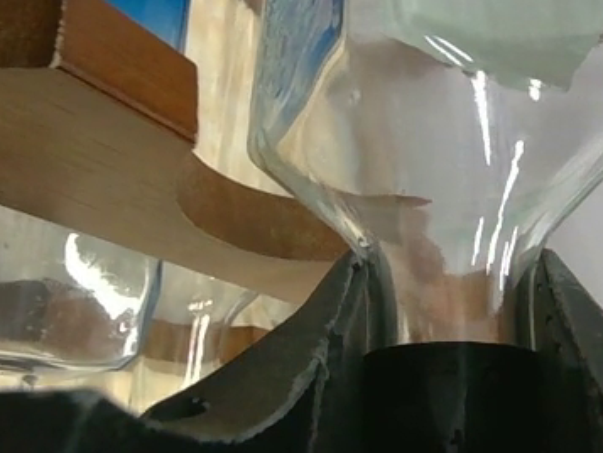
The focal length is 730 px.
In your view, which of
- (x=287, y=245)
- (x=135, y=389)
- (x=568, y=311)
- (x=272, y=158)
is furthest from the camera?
(x=135, y=389)

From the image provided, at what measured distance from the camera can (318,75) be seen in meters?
0.12

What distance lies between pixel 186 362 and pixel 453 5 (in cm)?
19.4

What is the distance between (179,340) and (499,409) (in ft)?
0.61

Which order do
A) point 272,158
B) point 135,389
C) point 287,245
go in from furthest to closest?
1. point 135,389
2. point 287,245
3. point 272,158

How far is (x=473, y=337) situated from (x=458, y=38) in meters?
0.05

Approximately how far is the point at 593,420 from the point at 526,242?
2.19 inches

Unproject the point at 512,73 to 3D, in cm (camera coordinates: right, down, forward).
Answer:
(3.4, -2.5, 11.5)

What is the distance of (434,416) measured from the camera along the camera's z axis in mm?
106

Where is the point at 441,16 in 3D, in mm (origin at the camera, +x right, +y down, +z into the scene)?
(23, -34, 115)

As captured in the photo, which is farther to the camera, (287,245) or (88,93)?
(287,245)

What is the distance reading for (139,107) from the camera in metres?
0.11

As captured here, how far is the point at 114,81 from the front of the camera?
0.337ft

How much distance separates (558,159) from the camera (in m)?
0.12

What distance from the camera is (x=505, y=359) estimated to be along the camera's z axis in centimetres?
10.8

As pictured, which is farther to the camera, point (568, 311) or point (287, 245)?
point (287, 245)

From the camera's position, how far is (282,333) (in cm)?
10.3

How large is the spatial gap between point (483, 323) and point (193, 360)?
182 mm

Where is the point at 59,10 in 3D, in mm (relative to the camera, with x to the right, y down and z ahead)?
(-30, -27, 98)

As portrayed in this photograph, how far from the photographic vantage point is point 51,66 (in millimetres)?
96

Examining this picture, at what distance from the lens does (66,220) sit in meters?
0.14

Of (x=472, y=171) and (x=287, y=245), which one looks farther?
(x=287, y=245)

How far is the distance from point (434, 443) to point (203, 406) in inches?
1.60
